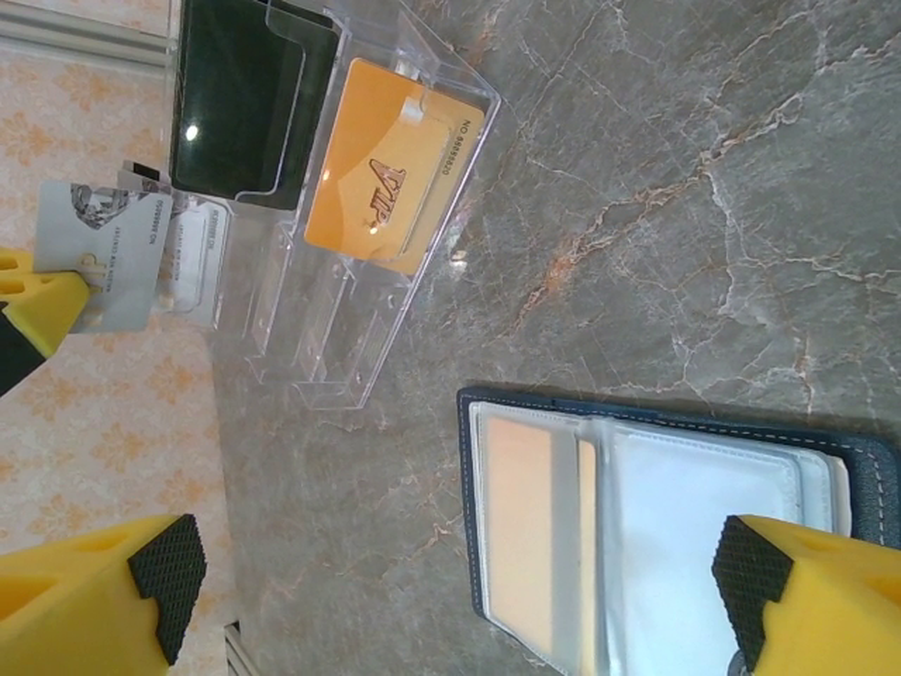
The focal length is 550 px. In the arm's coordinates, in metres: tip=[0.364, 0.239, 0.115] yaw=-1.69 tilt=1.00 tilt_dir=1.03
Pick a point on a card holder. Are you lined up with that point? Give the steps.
Card holder: pixel (676, 507)
Spot straight below the gripper: (730, 448)
Gap right in the image ≈ -0.015 m
Gap up in the image ≈ -0.022 m
Image right, in the arm's axes = (cos(yaw), sin(yaw)) = (cos(-1.69), sin(-1.69)) = (-0.119, -0.993)
Image up, in the arm's axes = (-sin(yaw), cos(yaw)) = (0.993, -0.119)
Move = gap right · image right + gap up · image up = -0.015 · (-0.119, -0.993) + (-0.022) · (0.993, -0.119) = (-0.020, 0.018) m
Goal = tip + move = (0.364, 0.239) + (-0.020, 0.018) = (0.344, 0.257) m
Distance to move = √((-0.020)² + 0.018²) = 0.027 m
Lined up (within 0.02 m)? 0.027 ≥ 0.02, so no
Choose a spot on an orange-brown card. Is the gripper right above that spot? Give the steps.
Orange-brown card: pixel (524, 521)
Spot straight below the gripper: (730, 448)
Gap right in the image ≈ -0.077 m
Gap up in the image ≈ -0.048 m
Image right, in the arm's axes = (cos(yaw), sin(yaw)) = (cos(-1.69), sin(-1.69)) = (-0.119, -0.993)
Image up, in the arm's axes = (-sin(yaw), cos(yaw)) = (0.993, -0.119)
Move = gap right · image right + gap up · image up = -0.077 · (-0.119, -0.993) + (-0.048) · (0.993, -0.119) = (-0.039, 0.082) m
Goal = tip + move = (0.364, 0.239) + (-0.039, 0.082) = (0.325, 0.321) m
Distance to move = √((-0.039)² + 0.082²) = 0.091 m
Lined up (within 0.02 m)? 0.091 ≥ 0.02, so no
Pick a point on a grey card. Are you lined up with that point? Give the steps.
Grey card: pixel (106, 247)
Spot straight below the gripper: (730, 448)
Gap right in the image ≈ -0.245 m
Gap up in the image ≈ 0.059 m
Image right, in the arm's axes = (cos(yaw), sin(yaw)) = (cos(-1.69), sin(-1.69)) = (-0.119, -0.993)
Image up, in the arm's axes = (-sin(yaw), cos(yaw)) = (0.993, -0.119)
Move = gap right · image right + gap up · image up = -0.245 · (-0.119, -0.993) + 0.059 · (0.993, -0.119) = (0.088, 0.236) m
Goal = tip + move = (0.364, 0.239) + (0.088, 0.236) = (0.452, 0.475) m
Distance to move = √(0.088² + 0.236²) = 0.252 m
Lined up (within 0.02 m)? 0.252 ≥ 0.02, so no
